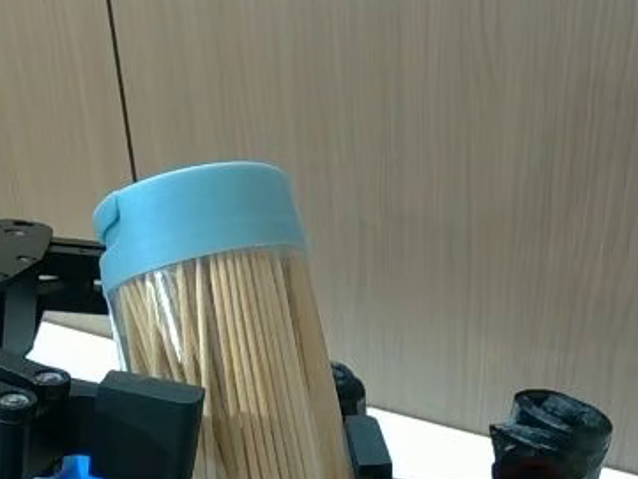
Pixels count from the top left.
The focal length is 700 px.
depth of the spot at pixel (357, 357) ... 25.1 inches.
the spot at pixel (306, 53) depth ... 21.7 inches.
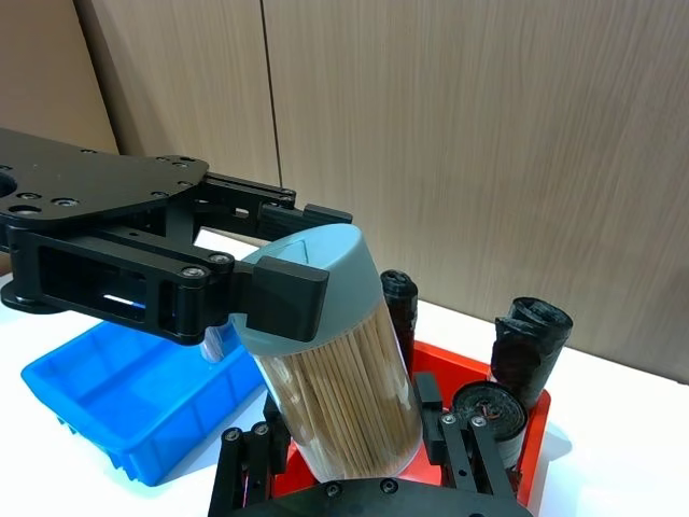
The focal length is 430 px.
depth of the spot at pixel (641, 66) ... 14.7 inches.
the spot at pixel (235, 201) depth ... 6.6 inches.
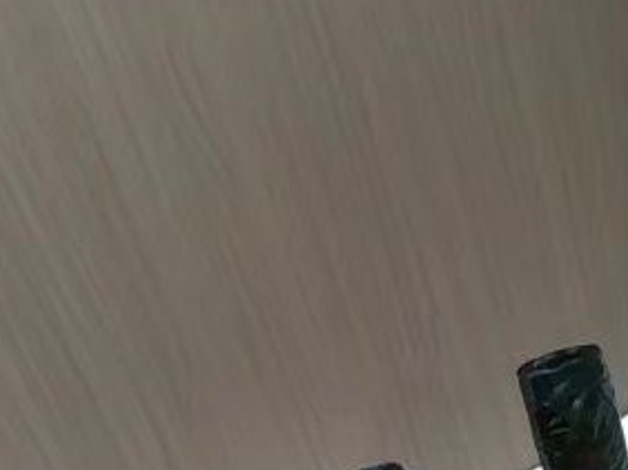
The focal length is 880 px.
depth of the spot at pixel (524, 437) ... 25.6 inches.
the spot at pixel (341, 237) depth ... 22.8 inches.
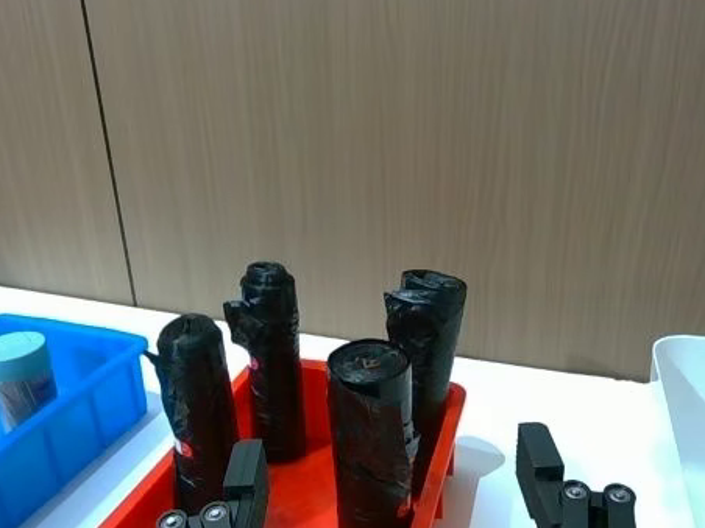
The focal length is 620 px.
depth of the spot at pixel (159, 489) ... 15.1 inches.
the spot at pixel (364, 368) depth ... 12.7 inches.
